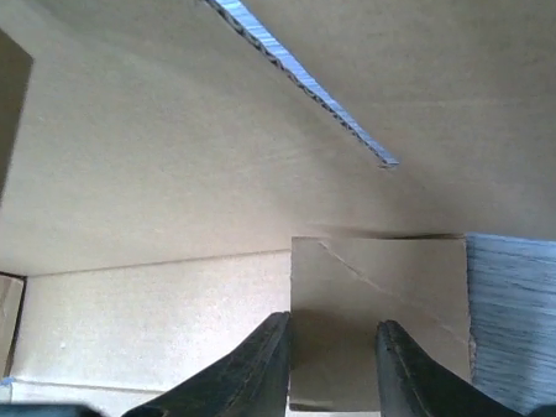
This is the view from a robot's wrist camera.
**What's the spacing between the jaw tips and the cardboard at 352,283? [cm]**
1.7 centimetres

